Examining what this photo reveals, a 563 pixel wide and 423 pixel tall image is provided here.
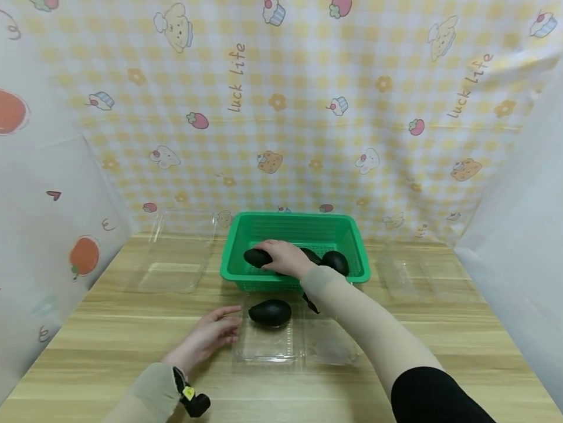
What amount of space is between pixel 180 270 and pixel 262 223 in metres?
0.261

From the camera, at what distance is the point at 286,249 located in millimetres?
588

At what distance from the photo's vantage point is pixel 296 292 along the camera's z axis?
609 millimetres

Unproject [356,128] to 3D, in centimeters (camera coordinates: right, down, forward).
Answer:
(17.0, -21.0, 61.0)

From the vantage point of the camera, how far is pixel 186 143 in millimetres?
668

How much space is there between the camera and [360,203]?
29.78 inches

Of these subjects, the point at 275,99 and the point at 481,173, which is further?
the point at 481,173

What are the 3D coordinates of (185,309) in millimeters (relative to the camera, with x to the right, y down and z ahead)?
(-217, 246, 639)

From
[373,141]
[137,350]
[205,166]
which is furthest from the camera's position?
[205,166]

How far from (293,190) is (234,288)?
0.326 m

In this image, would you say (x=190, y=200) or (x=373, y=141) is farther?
(x=190, y=200)

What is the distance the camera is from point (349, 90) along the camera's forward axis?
0.562 metres

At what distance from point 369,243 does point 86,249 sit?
30.45 inches

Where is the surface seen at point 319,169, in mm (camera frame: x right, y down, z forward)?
(96, -118, 685)

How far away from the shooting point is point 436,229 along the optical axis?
80.5 centimetres

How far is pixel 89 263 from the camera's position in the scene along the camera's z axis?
0.712m

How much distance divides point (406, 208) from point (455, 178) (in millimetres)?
153

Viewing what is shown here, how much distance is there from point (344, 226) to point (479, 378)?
468 mm

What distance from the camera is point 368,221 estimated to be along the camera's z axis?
81.9cm

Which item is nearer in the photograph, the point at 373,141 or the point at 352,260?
the point at 373,141

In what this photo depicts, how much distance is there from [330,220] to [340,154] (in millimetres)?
239

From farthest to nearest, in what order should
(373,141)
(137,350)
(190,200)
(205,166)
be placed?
1. (190,200)
2. (205,166)
3. (373,141)
4. (137,350)

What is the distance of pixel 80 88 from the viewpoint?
22.80 inches
